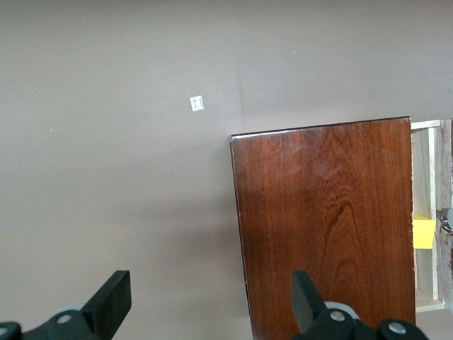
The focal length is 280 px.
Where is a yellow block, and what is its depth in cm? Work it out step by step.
Location: (423, 226)
Edge pixels: (424, 217), (424, 248)
Apparent size = 248 - 217 = 31 px
Actual size ≈ 5.3 cm
Distance = focal length · actual size / apparent size = 280 · 5.3 / 31 = 47.9 cm
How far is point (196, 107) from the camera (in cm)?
58.2
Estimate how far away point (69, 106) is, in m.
0.576
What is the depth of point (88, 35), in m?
0.559
